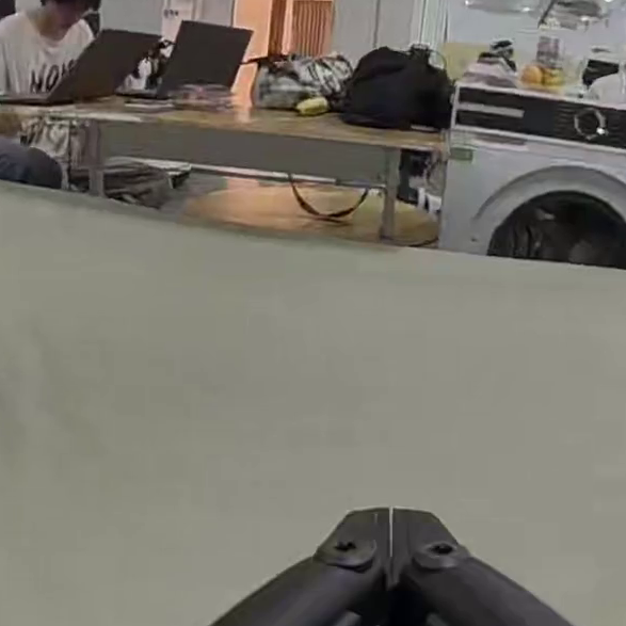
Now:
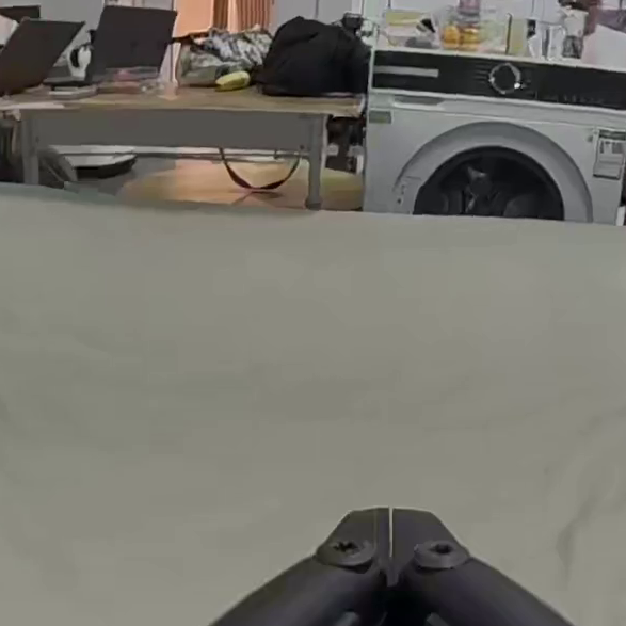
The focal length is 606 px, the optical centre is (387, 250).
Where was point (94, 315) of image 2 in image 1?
[189, 346]
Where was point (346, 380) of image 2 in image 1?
[468, 434]
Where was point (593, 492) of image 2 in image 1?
out of view
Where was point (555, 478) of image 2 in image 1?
out of view
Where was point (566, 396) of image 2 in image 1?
out of view
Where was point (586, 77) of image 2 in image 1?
out of view
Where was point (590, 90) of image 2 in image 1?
out of view
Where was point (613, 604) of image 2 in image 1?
out of view
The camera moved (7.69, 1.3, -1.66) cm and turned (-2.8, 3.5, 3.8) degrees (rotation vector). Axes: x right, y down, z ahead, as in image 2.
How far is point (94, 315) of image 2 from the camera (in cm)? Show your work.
In image 1: (189, 346)
Lens distortion: too large to triangulate
Depth by eye ≈ 55.9 cm
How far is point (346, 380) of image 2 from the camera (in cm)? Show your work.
In image 1: (468, 434)
Lens distortion: too large to triangulate
Depth by eye ≈ 48.3 cm
